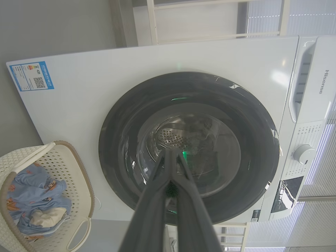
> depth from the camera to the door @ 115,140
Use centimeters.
47.2 cm
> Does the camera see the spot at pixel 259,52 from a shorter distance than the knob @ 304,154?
yes
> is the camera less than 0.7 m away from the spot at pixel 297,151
yes
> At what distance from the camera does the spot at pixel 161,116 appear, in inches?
18.5 in
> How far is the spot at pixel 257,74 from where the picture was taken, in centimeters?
40.1 cm
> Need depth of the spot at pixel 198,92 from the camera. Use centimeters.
41.0 cm
